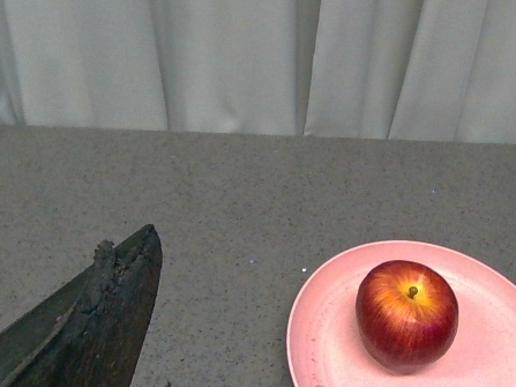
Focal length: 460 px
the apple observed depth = 345 millimetres.
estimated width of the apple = 77 millimetres.
